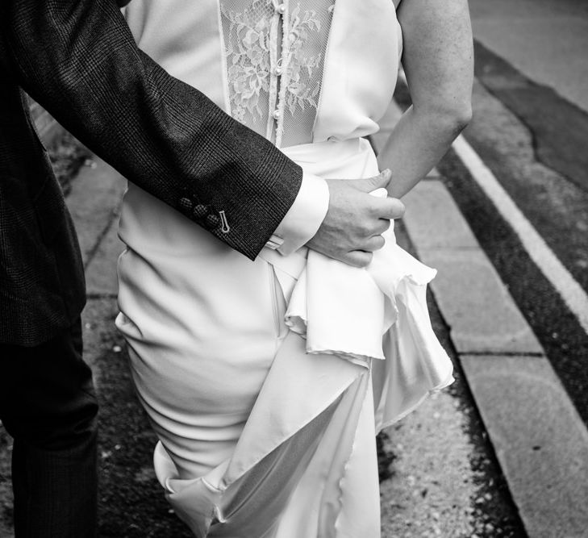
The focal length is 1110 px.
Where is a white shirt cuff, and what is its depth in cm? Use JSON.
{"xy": [302, 216], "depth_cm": 123.5}
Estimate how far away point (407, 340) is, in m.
1.348
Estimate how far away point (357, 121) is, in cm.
124.6
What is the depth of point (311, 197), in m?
1.235
